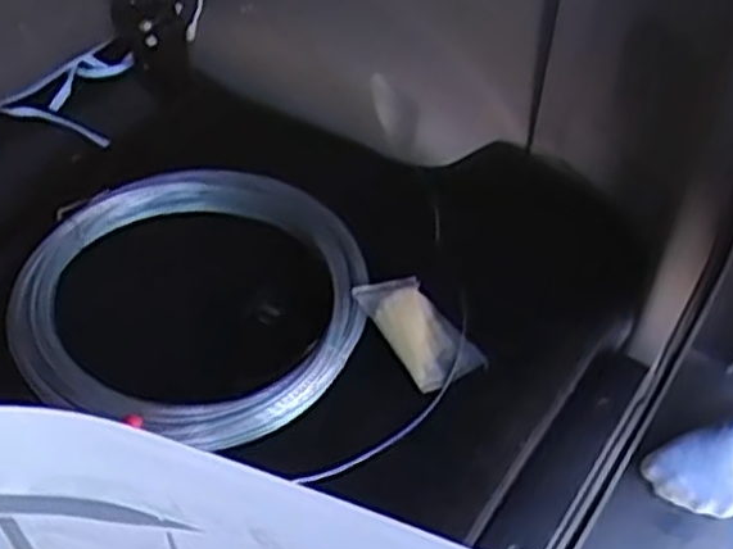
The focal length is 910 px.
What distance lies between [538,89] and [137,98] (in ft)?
2.05

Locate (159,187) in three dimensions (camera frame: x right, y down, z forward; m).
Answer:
(-0.265, -0.111, 1.164)

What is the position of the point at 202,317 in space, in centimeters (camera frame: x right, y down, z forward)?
(-20.9, 5.5, 115.2)

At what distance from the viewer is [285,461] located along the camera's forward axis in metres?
0.98

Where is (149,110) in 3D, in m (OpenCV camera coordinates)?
(-0.347, -0.262, 1.452)

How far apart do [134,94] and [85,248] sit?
368 millimetres

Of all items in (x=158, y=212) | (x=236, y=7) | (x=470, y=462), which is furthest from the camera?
(x=236, y=7)

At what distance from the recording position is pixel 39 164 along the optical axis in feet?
4.36

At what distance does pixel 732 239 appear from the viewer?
112.4 centimetres

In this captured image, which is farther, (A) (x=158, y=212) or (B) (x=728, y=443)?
(A) (x=158, y=212)

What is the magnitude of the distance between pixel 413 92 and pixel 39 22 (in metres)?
0.57

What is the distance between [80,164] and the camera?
53.19 inches

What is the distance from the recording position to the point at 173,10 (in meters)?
1.39

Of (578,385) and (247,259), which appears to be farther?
(247,259)

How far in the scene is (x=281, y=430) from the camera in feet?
3.24

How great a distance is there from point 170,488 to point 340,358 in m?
0.84

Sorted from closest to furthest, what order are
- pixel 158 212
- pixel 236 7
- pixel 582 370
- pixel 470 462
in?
1. pixel 470 462
2. pixel 582 370
3. pixel 158 212
4. pixel 236 7

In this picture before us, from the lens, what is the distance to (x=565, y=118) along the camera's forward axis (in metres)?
1.35

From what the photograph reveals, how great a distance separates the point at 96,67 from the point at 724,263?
964 millimetres

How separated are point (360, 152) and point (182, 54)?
326 millimetres

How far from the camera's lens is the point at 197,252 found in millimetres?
1160

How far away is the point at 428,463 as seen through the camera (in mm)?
948

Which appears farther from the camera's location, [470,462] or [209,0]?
[209,0]
